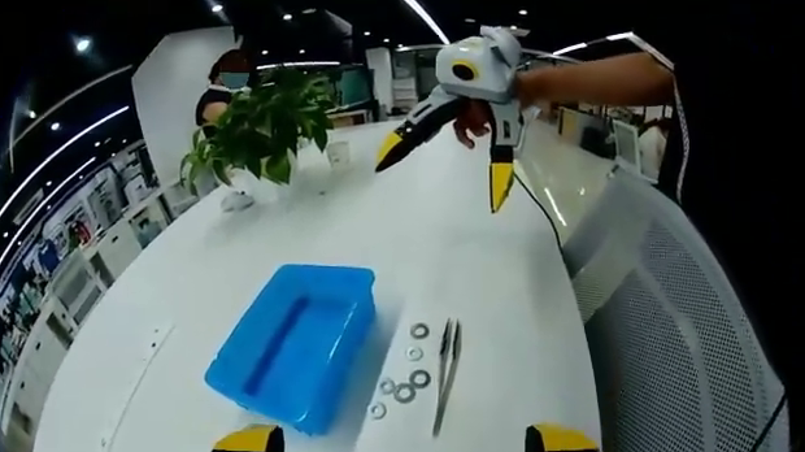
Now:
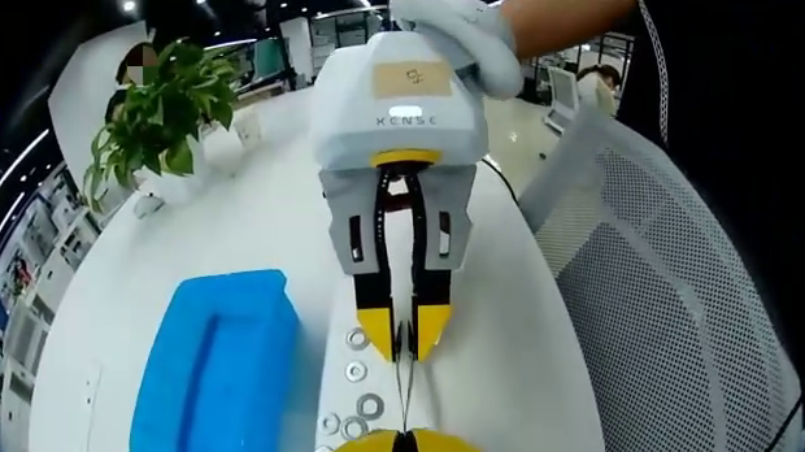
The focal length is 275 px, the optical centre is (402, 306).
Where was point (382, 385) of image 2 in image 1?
[432, 366]
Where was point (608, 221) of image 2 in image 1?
[631, 267]
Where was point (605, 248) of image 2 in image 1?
[628, 291]
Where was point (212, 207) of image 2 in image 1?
[304, 215]
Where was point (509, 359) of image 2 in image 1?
[531, 364]
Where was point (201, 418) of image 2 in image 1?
[276, 370]
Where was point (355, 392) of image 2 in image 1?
[410, 368]
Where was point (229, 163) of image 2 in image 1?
[318, 179]
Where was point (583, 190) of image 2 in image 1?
[614, 241]
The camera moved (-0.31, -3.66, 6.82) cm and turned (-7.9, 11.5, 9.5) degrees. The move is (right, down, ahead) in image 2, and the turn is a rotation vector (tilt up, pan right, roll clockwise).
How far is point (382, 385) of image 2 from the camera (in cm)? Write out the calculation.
Match in image 1: (432, 366)
Lens distortion: small
With the camera's turn undone = (432, 366) rotated by (7.9, -11.5, -9.5) degrees = (383, 326)
Parallax in y = 326 - 385 = -59 px
Pixels from centre = 326 - 306 = 20 px
Depth = (focal length × move down - pixels from centre × move ahead) / parallax = (275 × (-3.66) - 20 × 6.82) / (-59) = (-1006.5 - 136.4) / (-59) = -1142.9 / (-59) = 19.4 cm
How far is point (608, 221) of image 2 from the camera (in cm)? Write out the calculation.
Match in image 1: (631, 267)
Lens distortion: too large to triangulate
Depth ≈ 22.9 cm
